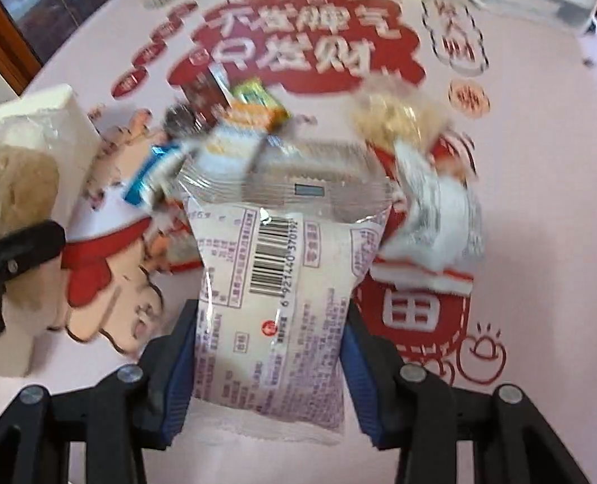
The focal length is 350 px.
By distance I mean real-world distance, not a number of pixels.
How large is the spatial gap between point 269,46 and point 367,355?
40.5 centimetres

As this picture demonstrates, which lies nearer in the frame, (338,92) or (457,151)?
(457,151)

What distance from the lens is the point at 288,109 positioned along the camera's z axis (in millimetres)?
327

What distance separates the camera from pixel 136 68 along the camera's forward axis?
0.40 metres

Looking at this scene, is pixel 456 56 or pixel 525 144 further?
pixel 456 56

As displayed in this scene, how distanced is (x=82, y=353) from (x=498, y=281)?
346 mm

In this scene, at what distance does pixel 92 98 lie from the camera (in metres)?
0.39

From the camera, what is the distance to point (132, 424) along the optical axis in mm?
62

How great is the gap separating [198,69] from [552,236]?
428mm

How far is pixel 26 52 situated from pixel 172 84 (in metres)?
1.04

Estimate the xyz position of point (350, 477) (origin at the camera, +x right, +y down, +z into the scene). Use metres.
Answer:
(0.039, 0.160, 0.192)

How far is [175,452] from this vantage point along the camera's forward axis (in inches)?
8.15

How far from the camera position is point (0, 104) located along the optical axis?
993 millimetres

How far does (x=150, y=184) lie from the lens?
277 millimetres

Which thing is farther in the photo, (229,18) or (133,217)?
(229,18)

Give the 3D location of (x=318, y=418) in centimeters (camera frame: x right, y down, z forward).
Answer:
(0.7, 5.8, 10.3)

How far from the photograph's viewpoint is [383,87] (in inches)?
11.04

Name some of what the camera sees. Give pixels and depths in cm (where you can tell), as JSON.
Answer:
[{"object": "bin", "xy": [44, 113]}, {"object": "barcode", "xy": [272, 258], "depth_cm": 9.7}, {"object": "puffed snack bag", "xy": [16, 192]}]
